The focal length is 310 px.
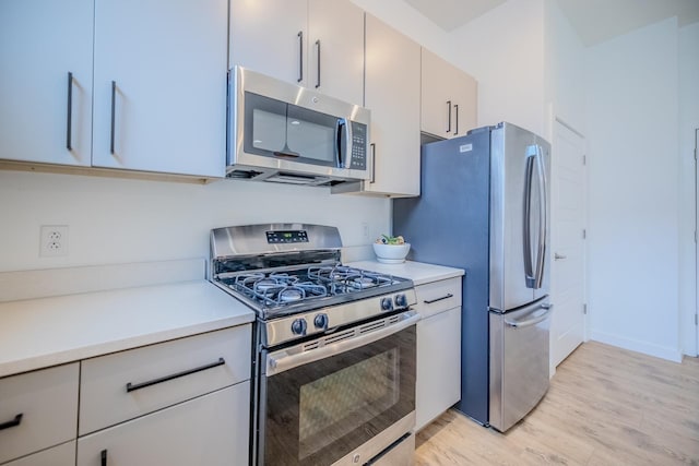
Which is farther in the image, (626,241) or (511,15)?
(626,241)

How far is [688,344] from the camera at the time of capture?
9.29 ft

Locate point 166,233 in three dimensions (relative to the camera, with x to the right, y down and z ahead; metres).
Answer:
(-0.83, 0.00, 1.41)

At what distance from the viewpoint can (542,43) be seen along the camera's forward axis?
2.24m

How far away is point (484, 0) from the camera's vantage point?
2.41m

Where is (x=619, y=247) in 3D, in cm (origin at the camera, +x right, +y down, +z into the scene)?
(262, 14, 301)

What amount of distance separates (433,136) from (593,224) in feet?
7.11

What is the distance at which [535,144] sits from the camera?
191 centimetres

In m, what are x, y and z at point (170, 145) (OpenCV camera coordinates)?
(-0.66, -0.32, 1.15)

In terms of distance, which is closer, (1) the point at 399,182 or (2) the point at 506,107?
(1) the point at 399,182

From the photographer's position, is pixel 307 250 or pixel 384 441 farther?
pixel 307 250

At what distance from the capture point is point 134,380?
32.3 inches

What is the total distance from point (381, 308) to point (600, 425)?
1.65 meters

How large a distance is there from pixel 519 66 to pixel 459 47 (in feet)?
2.17

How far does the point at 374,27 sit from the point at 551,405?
2.61 metres

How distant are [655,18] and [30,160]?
4.29 meters

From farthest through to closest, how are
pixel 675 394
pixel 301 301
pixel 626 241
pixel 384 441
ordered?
pixel 626 241
pixel 675 394
pixel 384 441
pixel 301 301

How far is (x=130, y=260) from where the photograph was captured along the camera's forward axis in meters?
1.32

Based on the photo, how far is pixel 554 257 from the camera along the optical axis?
2416mm

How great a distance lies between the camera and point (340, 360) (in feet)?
3.84

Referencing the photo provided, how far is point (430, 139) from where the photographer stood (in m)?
2.31

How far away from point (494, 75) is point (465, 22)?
2.00 feet

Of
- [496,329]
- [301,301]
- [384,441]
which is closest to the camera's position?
[301,301]
